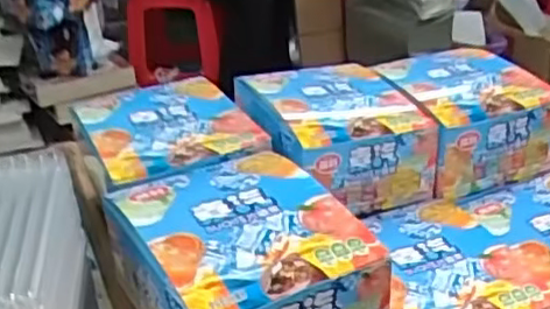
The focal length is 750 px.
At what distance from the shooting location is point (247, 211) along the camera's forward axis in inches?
22.69

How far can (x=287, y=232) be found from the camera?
0.550m

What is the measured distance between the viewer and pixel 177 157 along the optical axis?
27.10 inches

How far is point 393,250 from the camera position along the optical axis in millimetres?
682

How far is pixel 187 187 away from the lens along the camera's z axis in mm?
618

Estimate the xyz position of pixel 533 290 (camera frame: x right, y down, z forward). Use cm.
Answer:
(22.2, 11.7, 62.4)

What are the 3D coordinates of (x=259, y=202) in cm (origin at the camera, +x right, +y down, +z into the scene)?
(-1.2, 3.8, 58.7)

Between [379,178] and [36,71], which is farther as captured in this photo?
[36,71]

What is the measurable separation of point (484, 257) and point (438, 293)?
2.67 inches

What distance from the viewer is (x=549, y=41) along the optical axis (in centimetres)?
213.3

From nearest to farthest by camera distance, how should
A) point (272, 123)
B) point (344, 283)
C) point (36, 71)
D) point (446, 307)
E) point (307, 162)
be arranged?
point (344, 283) → point (446, 307) → point (307, 162) → point (272, 123) → point (36, 71)

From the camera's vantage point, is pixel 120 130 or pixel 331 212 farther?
pixel 120 130

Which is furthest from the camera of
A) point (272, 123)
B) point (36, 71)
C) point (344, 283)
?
point (36, 71)

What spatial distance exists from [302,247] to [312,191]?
0.068 m

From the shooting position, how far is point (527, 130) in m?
0.764

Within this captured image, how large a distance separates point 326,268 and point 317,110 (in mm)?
291

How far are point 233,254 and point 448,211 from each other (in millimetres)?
296

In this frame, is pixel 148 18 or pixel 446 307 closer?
pixel 446 307

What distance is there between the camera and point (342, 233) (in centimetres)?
55.3

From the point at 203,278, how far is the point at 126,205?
11.3 cm

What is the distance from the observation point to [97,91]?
2.112 metres

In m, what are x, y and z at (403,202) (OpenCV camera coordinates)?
(0.133, 0.049, 0.762)

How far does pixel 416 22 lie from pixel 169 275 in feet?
5.119
